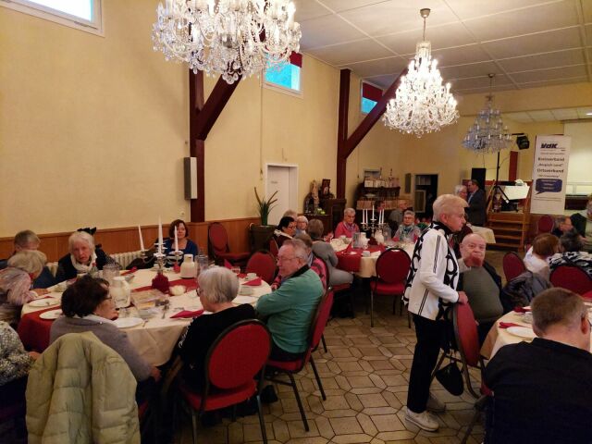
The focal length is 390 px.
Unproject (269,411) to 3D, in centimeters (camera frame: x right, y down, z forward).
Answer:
(-20, 143, 298)

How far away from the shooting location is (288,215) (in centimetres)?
564

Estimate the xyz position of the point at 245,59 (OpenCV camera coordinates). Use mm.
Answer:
(-435, -1399, 3404)

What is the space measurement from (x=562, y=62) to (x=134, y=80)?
793cm

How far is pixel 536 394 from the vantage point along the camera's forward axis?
1.46 m

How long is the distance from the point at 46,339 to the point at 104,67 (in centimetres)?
365

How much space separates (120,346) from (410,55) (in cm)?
757

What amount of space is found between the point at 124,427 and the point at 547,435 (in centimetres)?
171

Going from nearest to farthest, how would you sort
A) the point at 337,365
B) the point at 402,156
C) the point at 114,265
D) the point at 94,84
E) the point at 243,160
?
the point at 114,265, the point at 337,365, the point at 94,84, the point at 243,160, the point at 402,156

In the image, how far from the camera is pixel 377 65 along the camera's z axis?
27.9 feet

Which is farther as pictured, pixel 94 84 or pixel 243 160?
pixel 243 160

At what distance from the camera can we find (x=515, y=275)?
4324mm

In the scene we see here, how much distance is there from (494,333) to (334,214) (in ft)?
20.7

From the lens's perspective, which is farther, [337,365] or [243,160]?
[243,160]

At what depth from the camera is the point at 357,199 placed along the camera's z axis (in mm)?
9961

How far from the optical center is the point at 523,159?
15.6 meters

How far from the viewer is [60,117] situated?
4488 mm

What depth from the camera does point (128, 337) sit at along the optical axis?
2.15 m

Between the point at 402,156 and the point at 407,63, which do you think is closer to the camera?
the point at 407,63

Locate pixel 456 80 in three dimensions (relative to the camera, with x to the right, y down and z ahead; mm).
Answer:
(3825, -3362, 9414)

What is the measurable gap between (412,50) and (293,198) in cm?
362

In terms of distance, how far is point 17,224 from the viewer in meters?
4.24

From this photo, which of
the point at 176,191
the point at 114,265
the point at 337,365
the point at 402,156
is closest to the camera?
the point at 114,265
